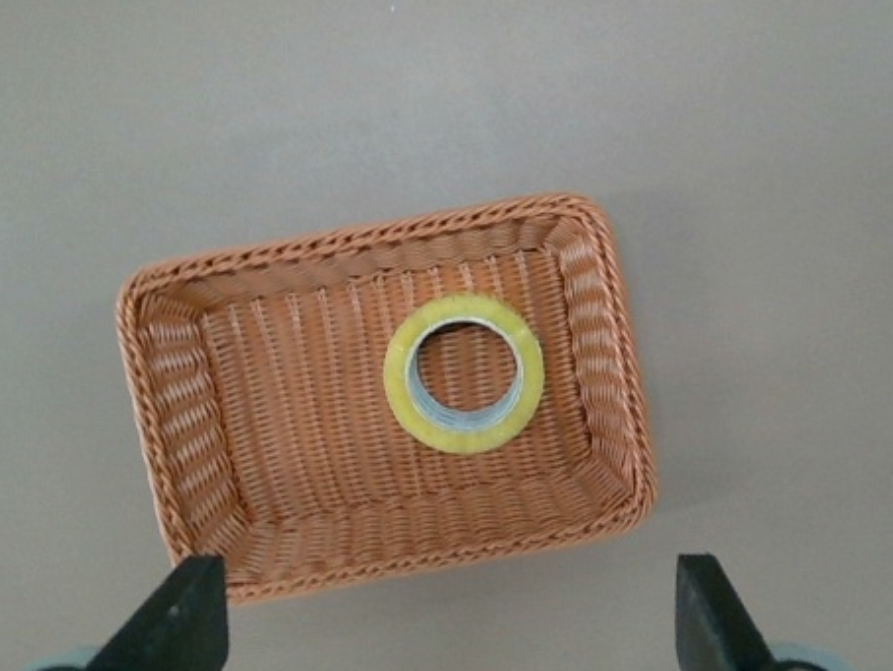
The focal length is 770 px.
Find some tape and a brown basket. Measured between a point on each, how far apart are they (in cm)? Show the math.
Tape: pixel (445, 427), depth ≈ 53.3 cm
Brown basket: pixel (284, 463), depth ≈ 57.9 cm
Offset across the image ≈ 13.1 cm
Depth offset = 57.9 − 53.3 = 4.6 cm
Total distance = √(offset across the image² + depth offset²) = √(13.1² + 4.6²) = 13.9 cm
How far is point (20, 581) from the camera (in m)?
0.580
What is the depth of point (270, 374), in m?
0.575
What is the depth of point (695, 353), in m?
0.588
